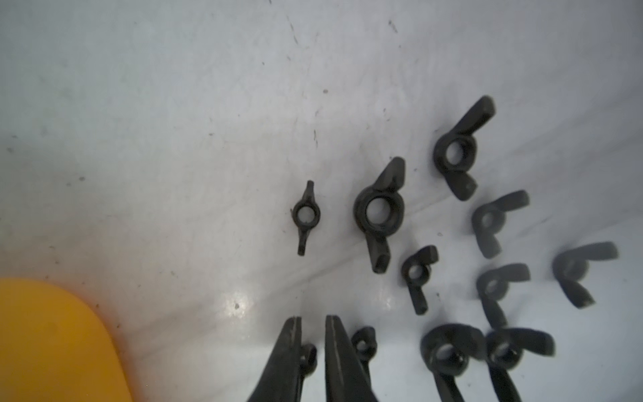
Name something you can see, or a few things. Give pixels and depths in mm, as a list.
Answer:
- tabletop (174,104): 92 mm
- wing nuts (379,212): 97 mm

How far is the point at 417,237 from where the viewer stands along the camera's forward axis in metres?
0.100

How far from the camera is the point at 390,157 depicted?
95 millimetres

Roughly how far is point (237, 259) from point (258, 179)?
3.4cm

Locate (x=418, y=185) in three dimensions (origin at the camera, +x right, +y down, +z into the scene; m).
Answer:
(0.044, -0.006, 0.097)

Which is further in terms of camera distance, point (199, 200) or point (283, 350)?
point (199, 200)

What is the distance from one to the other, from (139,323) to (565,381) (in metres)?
0.205

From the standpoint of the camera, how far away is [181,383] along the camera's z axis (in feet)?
0.353

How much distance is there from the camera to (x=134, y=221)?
0.321 ft

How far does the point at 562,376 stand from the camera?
10.8 centimetres

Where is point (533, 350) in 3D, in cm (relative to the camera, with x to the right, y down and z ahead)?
(9.0, 5.7, 9.3)

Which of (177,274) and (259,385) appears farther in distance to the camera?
(177,274)

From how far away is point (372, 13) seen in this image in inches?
3.47

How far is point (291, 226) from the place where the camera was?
99 millimetres

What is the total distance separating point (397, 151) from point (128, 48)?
0.115 metres

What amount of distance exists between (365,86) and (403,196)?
0.149ft

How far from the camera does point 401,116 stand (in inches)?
3.66
